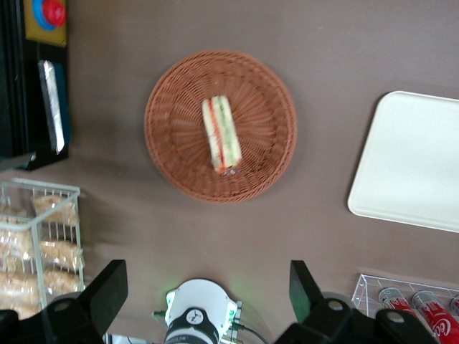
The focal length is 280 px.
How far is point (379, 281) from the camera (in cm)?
66.7
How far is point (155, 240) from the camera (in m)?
0.697
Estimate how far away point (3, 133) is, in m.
0.469
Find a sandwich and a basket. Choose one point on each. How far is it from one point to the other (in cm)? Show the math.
Sandwich: pixel (220, 134), depth ≈ 49.7 cm
Basket: pixel (179, 86), depth ≈ 54.2 cm
Difference in the image plane ≈ 13.0 cm
Depth difference = 54.2 - 49.7 = 4.5 cm
Straight-line distance = √(difference in the image plane² + depth difference²) = √(13.0² + 4.5²) = 13.8 cm
